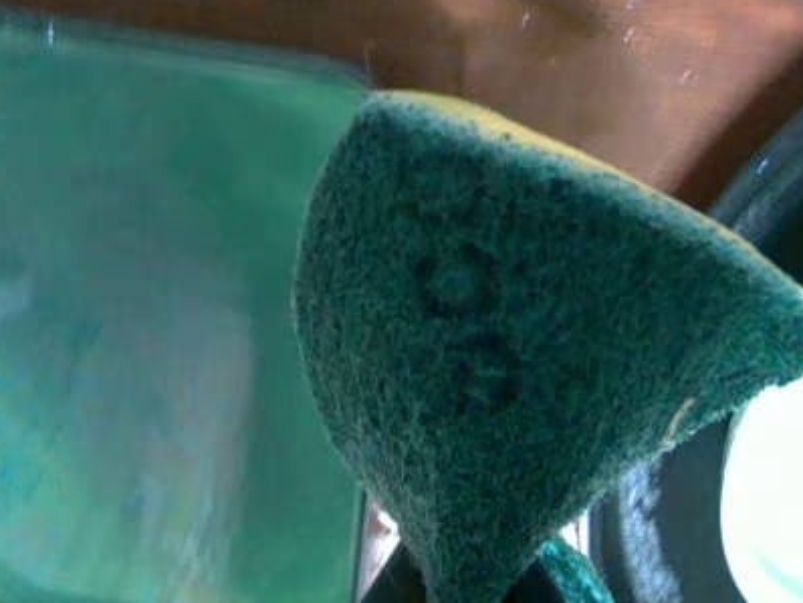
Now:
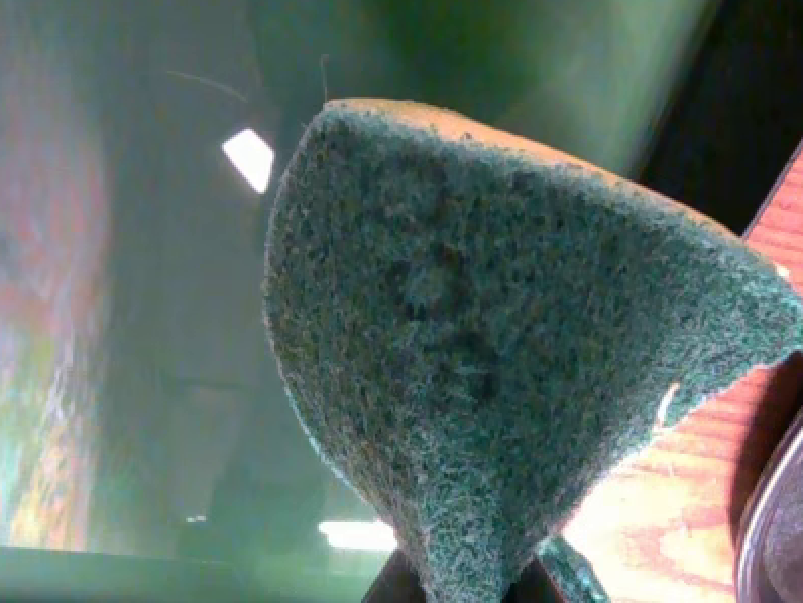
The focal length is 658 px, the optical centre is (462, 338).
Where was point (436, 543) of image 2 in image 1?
moved
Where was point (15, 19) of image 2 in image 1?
[32, 213]
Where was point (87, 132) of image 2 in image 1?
[69, 270]
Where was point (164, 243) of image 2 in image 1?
[115, 336]
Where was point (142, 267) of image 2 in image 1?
[104, 353]
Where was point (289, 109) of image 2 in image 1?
[174, 251]
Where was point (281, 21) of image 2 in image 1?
[162, 202]
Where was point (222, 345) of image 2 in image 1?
[157, 408]
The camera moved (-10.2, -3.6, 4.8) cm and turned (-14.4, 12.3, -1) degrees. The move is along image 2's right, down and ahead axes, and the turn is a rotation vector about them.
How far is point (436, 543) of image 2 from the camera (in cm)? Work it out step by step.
Same point in image 1: it moved, so can't triangulate
Depth: about 7.7 cm
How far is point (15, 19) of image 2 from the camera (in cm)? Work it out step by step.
Same point in image 1: (32, 213)
Lens distortion: small
Without the rotation = (32, 213) rotated by (14.4, -12.3, 1) degrees = (-264, -31)
Shift in x = -264 - 15 = -279 px
Pixels from centre = -264 - 462 = -726 px
Depth = (focal length * move right - pixels from centre * move ahead) / shift = (658 * (-10.2) - (-726) * 4.8) / (-279) = (-6711.6 - (-3484.8)) / (-279) = -3226.8 / (-279) = 11.6 cm
